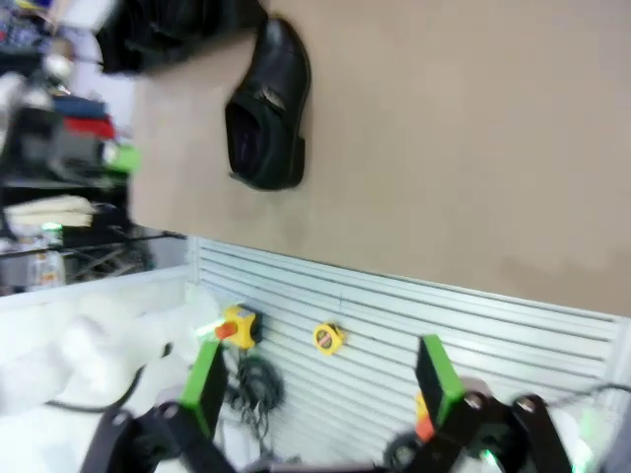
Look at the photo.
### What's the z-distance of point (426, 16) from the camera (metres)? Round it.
I'd say 0.36m.

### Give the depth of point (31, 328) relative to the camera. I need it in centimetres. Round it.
131cm.

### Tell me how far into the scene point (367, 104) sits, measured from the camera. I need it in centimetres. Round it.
Close to 43cm.

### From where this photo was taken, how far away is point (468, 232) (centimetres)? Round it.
Point (468, 232) sits about 37cm away.

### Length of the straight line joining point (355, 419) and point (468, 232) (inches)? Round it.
Approximately 19in.

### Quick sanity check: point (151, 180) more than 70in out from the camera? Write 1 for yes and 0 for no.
0

